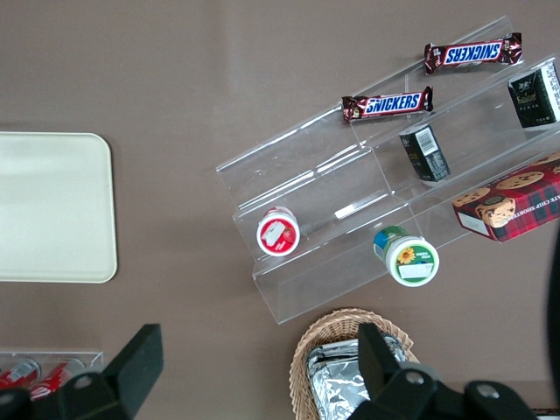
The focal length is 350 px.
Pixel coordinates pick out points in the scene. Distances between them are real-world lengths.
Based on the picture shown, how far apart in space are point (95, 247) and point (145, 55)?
330mm

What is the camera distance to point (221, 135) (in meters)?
0.56

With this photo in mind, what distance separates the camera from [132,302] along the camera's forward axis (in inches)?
24.40

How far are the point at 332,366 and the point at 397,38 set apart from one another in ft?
1.71

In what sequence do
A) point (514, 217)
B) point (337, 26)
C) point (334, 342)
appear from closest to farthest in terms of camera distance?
point (514, 217), point (337, 26), point (334, 342)

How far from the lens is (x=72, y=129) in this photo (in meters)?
0.57

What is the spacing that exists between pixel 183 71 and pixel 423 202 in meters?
0.43

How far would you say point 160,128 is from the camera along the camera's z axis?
566 mm

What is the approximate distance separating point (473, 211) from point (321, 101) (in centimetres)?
28.4

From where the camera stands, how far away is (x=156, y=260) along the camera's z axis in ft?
1.98

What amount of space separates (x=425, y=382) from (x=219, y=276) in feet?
1.76

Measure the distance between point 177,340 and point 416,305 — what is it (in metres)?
0.43

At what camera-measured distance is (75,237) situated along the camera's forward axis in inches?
23.68

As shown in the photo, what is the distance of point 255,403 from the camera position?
25.40 inches

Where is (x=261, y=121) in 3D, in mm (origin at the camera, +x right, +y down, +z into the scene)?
(-39, -139, 560)

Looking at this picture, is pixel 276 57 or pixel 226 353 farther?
pixel 226 353

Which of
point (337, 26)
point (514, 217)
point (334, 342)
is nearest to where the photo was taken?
point (514, 217)

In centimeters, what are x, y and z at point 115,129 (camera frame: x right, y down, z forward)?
(-27.6, -12.6, 56.8)

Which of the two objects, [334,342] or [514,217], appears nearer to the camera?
[514,217]

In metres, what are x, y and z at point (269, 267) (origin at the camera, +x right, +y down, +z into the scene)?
(-0.023, 0.088, 0.508)

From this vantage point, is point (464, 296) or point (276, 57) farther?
point (464, 296)

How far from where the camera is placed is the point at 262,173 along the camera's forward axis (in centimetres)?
57.1

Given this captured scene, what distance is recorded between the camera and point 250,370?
636 millimetres
